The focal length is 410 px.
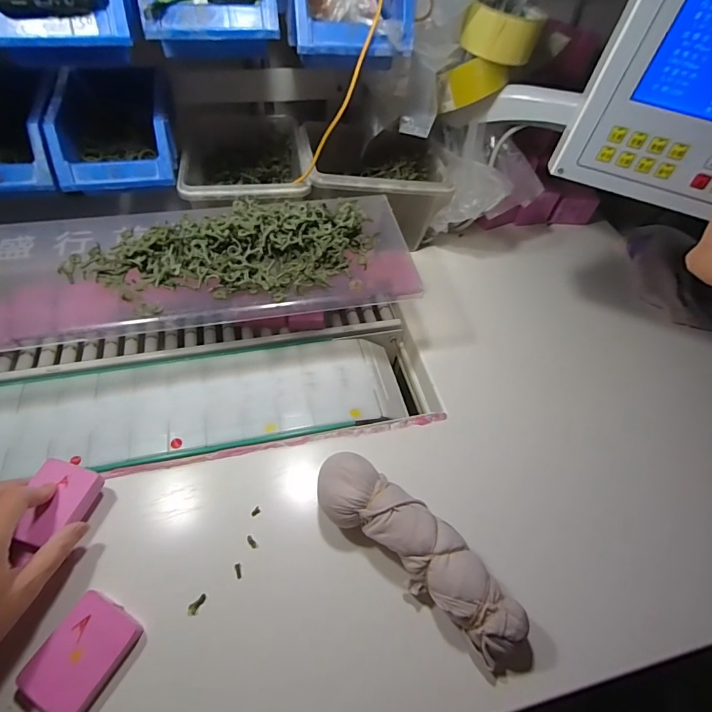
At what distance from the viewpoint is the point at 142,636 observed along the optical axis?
1.058 feet

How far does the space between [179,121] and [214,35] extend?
204 mm

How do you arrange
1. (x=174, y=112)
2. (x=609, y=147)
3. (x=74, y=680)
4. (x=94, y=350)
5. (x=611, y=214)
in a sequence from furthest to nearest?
1. (x=611, y=214)
2. (x=174, y=112)
3. (x=94, y=350)
4. (x=609, y=147)
5. (x=74, y=680)

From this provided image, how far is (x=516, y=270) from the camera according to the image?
644 mm

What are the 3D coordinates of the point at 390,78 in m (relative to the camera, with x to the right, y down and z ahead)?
(0.043, -0.347, 0.512)

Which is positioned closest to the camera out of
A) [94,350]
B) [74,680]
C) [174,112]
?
[74,680]

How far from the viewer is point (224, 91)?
0.551 metres

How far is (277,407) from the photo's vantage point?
44.4 cm

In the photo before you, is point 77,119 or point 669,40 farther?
point 77,119

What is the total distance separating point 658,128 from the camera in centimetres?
37.5

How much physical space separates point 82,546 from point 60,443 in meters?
0.107

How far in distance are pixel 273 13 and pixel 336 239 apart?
21.0 centimetres

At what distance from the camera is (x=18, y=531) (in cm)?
32.2

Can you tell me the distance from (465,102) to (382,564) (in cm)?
54.3

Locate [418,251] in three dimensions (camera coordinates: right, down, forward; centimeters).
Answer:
(9.6, -16.3, 63.8)

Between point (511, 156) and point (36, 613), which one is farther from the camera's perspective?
point (511, 156)

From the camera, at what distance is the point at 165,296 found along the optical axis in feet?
1.328

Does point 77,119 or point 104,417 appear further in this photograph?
point 77,119

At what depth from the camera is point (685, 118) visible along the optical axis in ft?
1.201

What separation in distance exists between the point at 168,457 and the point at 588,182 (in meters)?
0.503

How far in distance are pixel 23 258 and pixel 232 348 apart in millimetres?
235

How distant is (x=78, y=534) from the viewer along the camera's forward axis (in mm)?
331

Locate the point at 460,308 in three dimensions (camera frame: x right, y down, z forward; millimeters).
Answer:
(148, -68, 587)
